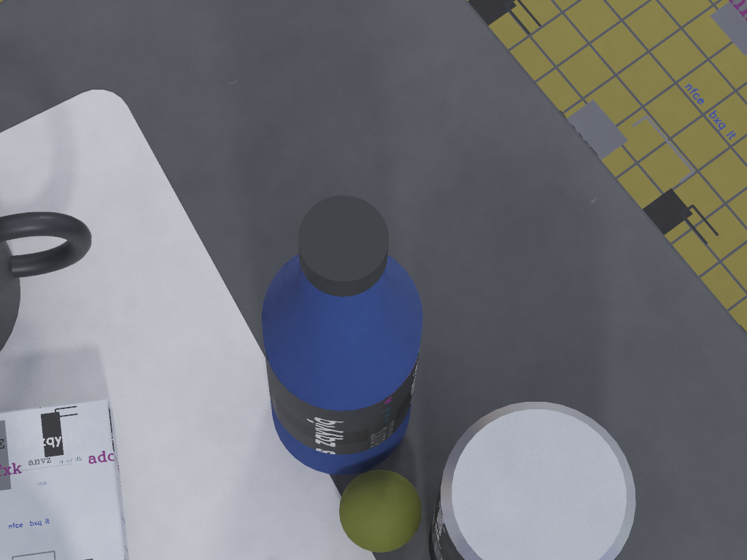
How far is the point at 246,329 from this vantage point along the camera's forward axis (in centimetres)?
93.2

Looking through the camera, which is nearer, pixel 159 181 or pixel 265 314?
pixel 265 314

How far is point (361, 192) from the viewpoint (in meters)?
0.953

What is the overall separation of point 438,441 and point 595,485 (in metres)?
0.130

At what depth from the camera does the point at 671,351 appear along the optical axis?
0.934 m

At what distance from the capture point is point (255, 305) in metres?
0.937

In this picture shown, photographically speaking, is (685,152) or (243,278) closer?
(243,278)

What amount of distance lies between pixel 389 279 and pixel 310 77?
0.233m

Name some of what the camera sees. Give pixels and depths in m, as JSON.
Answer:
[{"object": "ball", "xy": [380, 510], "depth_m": 0.875}]

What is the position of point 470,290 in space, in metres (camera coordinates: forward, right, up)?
(0.940, 0.043, -0.005)

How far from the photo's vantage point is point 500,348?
93.3cm

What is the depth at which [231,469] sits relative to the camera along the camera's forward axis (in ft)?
2.998

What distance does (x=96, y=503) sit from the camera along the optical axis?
883 millimetres

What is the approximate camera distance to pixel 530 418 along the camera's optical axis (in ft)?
2.659

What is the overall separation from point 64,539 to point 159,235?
0.147 meters

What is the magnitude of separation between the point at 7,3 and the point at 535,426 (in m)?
0.338

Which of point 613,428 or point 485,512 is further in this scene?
point 613,428

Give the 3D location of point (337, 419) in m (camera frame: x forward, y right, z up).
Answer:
(0.817, -0.014, -0.054)
